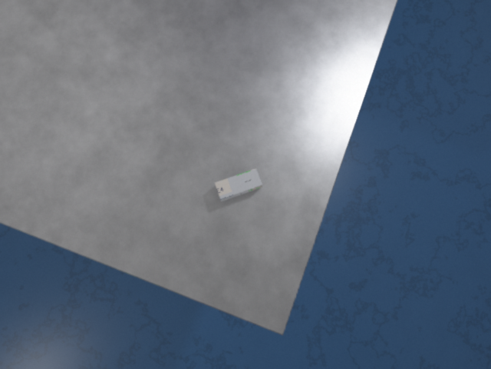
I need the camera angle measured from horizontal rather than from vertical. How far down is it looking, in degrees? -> 80
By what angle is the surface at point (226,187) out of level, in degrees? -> 0
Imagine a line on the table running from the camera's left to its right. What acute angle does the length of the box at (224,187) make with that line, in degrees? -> 20
